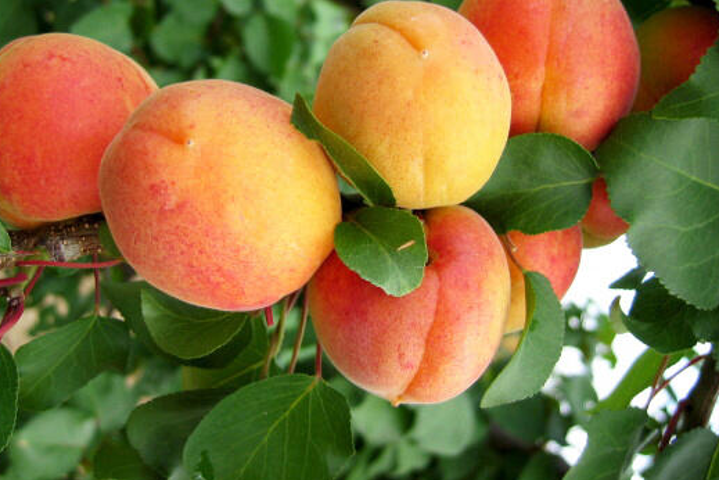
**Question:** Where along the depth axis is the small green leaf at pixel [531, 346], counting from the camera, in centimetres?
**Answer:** 23.3

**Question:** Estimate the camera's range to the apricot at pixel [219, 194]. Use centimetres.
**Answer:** 21.2

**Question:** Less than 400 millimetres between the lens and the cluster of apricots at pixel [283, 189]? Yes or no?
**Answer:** Yes

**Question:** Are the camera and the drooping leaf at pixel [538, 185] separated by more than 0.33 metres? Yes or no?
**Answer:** No

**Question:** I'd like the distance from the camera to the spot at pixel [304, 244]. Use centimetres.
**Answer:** 22.1

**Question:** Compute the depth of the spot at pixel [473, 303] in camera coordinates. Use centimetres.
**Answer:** 23.0

